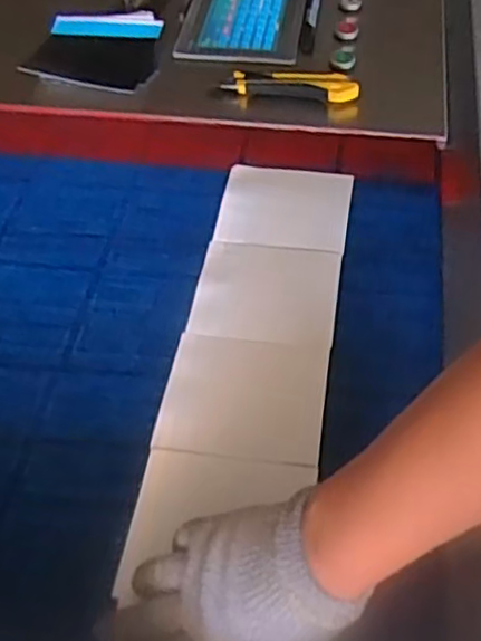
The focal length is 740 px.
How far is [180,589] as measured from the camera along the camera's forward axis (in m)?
0.458

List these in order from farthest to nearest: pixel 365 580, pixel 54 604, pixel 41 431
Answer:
pixel 41 431, pixel 54 604, pixel 365 580

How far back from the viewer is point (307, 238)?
0.678 metres

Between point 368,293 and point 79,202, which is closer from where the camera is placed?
point 368,293

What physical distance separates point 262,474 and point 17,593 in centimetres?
17.0

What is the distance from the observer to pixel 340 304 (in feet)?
2.079

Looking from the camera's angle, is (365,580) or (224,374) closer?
(365,580)

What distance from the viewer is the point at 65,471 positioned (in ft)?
1.890

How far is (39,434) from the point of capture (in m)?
0.594

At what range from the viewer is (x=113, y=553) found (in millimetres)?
539

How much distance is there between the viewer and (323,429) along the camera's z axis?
0.577 metres

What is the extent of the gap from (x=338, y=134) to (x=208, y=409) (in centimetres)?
34.1

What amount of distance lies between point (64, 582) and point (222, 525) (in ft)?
0.437

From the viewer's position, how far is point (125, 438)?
0.587 meters

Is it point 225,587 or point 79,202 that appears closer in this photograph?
point 225,587

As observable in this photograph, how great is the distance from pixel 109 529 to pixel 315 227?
0.999 feet

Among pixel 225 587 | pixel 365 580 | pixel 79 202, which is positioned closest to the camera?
pixel 365 580

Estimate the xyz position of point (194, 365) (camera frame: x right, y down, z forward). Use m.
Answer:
(-0.034, 0.032, 0.608)

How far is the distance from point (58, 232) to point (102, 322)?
11.6 centimetres

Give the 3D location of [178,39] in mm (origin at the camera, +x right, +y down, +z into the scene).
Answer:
(-75, -337, 861)

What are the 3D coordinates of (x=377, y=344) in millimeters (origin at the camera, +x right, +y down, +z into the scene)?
(115, 18, 616)

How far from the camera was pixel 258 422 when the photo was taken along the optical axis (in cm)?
58.0

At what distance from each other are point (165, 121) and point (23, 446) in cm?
37.5
